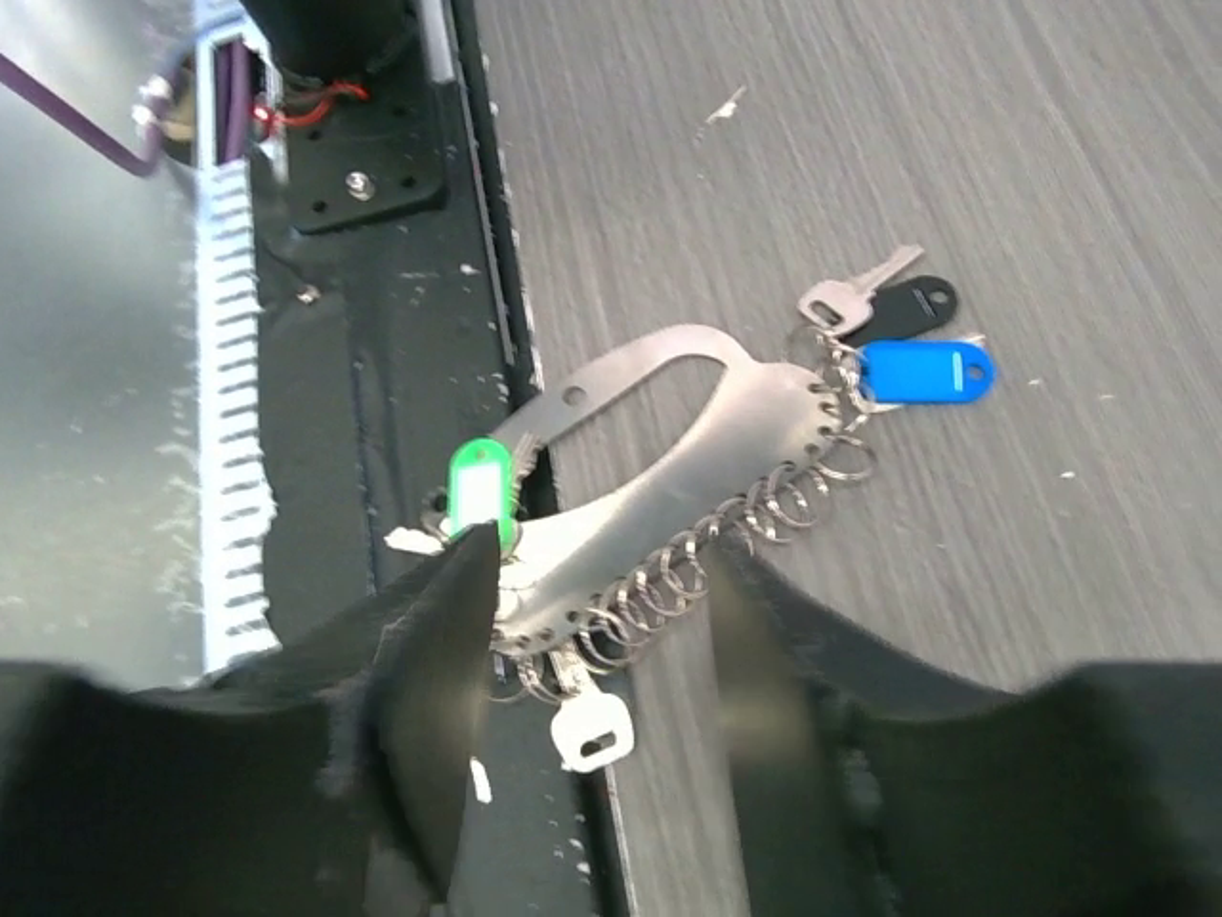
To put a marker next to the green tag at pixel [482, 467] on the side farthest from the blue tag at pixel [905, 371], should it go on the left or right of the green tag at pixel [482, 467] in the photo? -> left
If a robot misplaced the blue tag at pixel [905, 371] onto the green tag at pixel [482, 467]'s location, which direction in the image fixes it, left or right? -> right
